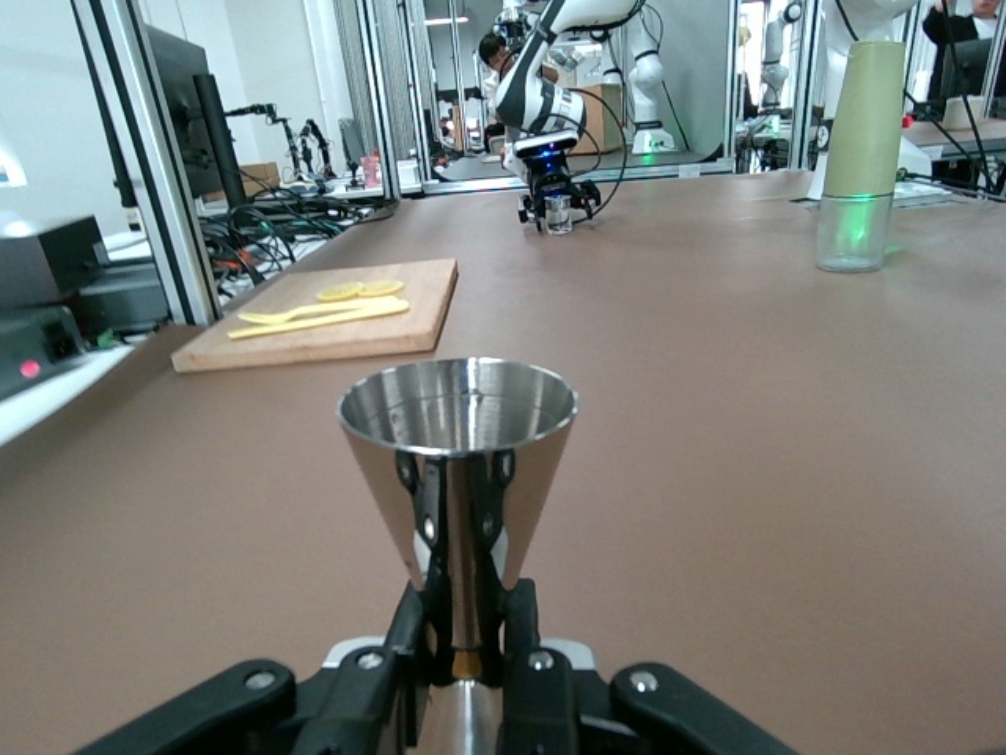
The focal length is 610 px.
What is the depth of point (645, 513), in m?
0.305
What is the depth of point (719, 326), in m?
0.558
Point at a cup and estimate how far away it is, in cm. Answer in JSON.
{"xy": [557, 205], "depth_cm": 108.5}
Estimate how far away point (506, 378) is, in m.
0.143
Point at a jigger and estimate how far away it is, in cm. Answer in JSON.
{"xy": [466, 486], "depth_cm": 10.8}
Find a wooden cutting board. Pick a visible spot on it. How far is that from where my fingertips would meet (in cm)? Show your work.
Where the fingertips would meet: at (470, 614), depth: about 16.4 cm
Wooden cutting board: at (411, 331), depth: about 55.7 cm
Ahead = object depth - fingertip depth = 55.7 - 16.4 = 39.3 cm
Right of the fingertips: about -7.8 cm
Down from the fingertips: about -11.1 cm
Distance = sqrt(ahead^2 + right^2 + down^2) = sqrt(39.3^2 + (-7.8)^2 + (-11.1)^2) = 41.6 cm
